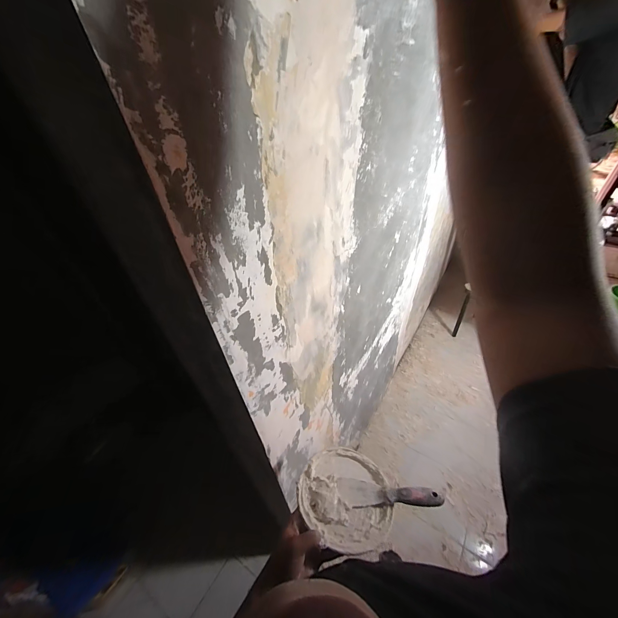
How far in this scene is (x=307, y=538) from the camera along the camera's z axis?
0.456 m

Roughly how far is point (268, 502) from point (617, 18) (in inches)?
104.82

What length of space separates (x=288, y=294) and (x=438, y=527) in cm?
161.0

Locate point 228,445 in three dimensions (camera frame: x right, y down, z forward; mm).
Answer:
(-456, 772, 1603)

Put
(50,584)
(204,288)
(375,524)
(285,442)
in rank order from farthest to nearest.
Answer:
(50,584)
(285,442)
(375,524)
(204,288)

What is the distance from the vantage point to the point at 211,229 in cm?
26.6

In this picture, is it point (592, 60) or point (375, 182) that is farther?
point (592, 60)

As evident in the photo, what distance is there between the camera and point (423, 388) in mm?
2057

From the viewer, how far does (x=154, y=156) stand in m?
0.201

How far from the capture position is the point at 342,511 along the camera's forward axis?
0.511m

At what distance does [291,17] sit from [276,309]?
314mm

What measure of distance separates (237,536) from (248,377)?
1.520 metres

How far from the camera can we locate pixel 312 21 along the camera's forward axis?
291 millimetres

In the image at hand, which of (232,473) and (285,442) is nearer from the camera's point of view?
(285,442)

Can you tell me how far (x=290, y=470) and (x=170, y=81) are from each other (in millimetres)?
762

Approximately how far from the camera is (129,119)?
18.1 cm

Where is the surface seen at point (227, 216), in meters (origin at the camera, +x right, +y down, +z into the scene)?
(-0.079, -0.091, 0.278)

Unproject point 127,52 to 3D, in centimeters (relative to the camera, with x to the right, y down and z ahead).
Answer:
(-10.9, -15.3, 17.0)

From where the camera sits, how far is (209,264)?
0.275 metres

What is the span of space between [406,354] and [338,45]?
6.886 feet

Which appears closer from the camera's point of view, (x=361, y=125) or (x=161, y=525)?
(x=361, y=125)

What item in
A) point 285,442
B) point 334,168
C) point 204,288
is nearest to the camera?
point 204,288

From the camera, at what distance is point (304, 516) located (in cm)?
50.1
